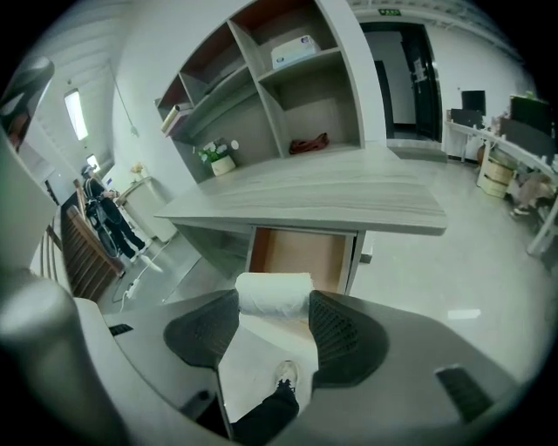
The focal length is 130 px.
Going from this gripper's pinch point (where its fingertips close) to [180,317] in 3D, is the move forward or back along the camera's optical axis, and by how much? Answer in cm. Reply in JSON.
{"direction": "back", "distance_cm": 6.0}

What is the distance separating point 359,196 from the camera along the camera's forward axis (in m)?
0.13

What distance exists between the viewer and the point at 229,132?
53.1 centimetres

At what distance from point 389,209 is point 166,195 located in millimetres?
2017

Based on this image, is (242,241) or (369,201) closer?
(369,201)

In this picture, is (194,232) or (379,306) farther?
(194,232)

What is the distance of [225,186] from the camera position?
14.87 inches

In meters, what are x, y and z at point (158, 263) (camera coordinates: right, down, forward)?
(-1.182, 0.375, 1.024)

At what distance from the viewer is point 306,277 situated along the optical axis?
101 mm

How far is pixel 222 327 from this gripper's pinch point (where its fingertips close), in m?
0.05

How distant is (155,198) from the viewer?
117.7 cm

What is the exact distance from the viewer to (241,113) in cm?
44.7

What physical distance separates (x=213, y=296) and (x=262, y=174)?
31.7 cm

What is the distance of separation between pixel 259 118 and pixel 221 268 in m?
0.94

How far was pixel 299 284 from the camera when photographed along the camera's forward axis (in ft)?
0.32

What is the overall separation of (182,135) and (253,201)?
30.99 inches

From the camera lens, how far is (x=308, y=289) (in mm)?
95

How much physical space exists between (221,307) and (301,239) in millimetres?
211

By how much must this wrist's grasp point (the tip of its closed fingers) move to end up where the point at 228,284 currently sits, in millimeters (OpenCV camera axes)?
(-358, 395, 820)

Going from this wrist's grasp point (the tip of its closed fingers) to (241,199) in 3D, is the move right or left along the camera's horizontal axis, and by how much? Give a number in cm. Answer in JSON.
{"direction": "left", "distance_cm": 6.0}

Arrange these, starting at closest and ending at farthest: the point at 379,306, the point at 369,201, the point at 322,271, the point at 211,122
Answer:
1. the point at 379,306
2. the point at 369,201
3. the point at 322,271
4. the point at 211,122

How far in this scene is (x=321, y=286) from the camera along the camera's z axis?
0.24m

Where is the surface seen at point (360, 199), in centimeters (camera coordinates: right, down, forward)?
(9.1, -2.8, 12.8)

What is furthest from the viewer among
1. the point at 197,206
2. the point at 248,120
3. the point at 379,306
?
the point at 248,120

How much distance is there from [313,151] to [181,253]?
4.127 feet

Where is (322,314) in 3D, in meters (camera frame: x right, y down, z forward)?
(0.030, 0.058, 0.073)

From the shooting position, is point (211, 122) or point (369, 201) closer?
point (369, 201)
